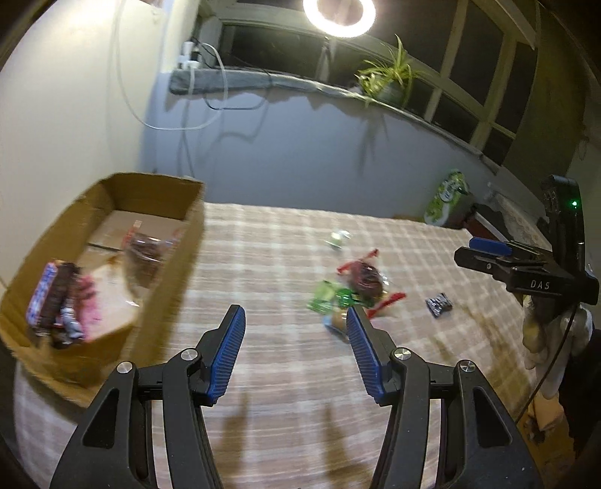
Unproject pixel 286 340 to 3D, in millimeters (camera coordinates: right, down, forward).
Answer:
(-10, 84, 203)

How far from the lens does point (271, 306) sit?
0.747 ft

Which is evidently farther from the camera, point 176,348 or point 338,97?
point 338,97

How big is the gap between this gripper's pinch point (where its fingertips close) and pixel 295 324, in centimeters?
9.6

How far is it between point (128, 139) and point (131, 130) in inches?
1.05

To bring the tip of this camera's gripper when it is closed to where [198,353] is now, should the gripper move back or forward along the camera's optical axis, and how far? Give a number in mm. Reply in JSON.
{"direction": "back", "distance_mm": 56}

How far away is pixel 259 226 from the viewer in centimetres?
31.3

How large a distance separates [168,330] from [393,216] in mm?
992

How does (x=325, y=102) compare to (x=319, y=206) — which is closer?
(x=325, y=102)

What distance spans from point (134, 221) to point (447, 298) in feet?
1.505

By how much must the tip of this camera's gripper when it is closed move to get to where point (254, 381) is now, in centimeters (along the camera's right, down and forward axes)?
(-3.4, 7.4, 3.6)

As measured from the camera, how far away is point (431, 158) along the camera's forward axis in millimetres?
783

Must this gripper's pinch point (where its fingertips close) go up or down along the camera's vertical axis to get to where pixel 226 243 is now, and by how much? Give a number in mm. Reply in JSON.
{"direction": "up", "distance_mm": 43}

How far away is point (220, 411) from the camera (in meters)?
0.140

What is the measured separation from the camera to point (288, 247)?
0.297m

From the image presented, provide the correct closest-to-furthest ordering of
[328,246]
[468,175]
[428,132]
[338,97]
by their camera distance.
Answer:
[328,246] → [338,97] → [428,132] → [468,175]

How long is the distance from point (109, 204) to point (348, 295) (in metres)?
0.347

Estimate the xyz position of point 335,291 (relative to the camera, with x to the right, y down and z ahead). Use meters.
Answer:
(0.045, 0.047, 0.258)

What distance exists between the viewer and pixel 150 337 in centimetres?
14.0

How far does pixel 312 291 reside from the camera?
25.4cm

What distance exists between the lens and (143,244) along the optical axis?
19.3 cm

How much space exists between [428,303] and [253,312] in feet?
0.758

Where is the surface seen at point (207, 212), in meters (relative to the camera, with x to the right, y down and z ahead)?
(-0.126, -0.053, 0.309)

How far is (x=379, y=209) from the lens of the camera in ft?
3.046

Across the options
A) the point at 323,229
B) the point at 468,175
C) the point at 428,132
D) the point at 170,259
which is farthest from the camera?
the point at 468,175

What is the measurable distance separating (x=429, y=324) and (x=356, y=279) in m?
0.121

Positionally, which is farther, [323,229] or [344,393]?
[323,229]
